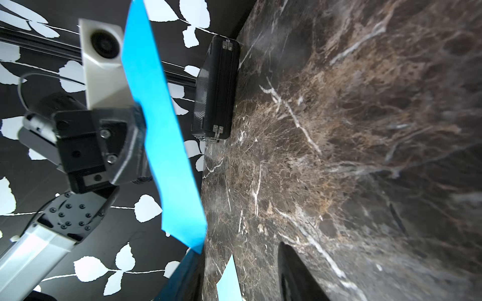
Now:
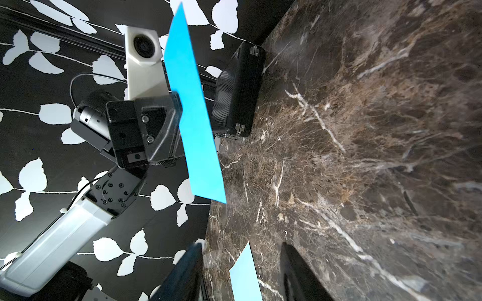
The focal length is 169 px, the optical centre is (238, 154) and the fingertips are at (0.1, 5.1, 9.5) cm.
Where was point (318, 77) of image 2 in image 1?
[290, 67]
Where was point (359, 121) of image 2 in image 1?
[334, 115]
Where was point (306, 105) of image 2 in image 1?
[280, 101]
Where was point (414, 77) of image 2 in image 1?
[394, 56]
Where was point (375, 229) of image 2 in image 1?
[358, 251]
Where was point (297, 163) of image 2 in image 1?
[273, 167]
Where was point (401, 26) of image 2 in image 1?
out of view
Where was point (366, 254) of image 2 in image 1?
[349, 281]
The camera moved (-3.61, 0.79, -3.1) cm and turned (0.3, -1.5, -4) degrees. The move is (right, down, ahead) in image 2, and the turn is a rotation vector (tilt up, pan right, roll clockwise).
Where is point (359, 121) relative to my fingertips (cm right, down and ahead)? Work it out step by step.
Same point in image 1: (334, 115)
Lens distortion: small
With the camera's turn undone = (334, 115) rotated by (-0.3, 1.5, 4) degrees = (342, 122)
Shift in x = 342 - 359 = -17 px
Pixels from centre = 342 - 238 = 104 px
Depth = (focal length * move right - pixels from centre * move ahead) / shift = (169 * (-3.61) - 104 * (-3.1)) / (-17) = (-610.09 - (-322.4)) / (-17) = -287.69 / (-17) = 16.9 cm
Right of the camera = (x - centre x) * depth / focal length = (359 - 238) * 16.9 / 169 = 12.1 cm
Down from the camera = (y - centre y) * depth / focal length = (121 - 154) * 16.9 / 169 = -3.3 cm
Offset = (right, down, depth) - fingertips = (12.1, -3.3, 16.9) - (0.1, 5.1, 9.5) = (12.0, -8.4, 7.4) cm
Between the fingers? no
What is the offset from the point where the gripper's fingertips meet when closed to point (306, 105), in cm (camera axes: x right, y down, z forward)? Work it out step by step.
Same point in image 1: (280, 101)
Lens distortion: small
With the camera's turn undone = (280, 101) rotated by (-0.3, 1.5, 4) degrees = (288, 105)
Shift in x = 288 - 306 = -18 px
Pixels from centre = 288 - 238 = 50 px
Depth = (focal length * move right - pixels from centre * move ahead) / shift = (169 * (-3.61) - 50 * (-3.1)) / (-18) = (-610.09 - (-155)) / (-18) = -455.09 / (-18) = 25.3 cm
Right of the camera ≈ 10.2 cm
Down from the camera ≈ -6.9 cm
Offset = (right, down, depth) - fingertips = (10.2, -6.9, 25.3) - (0.1, 5.1, 9.5) = (10.1, -12.0, 15.8) cm
Between the fingers? no
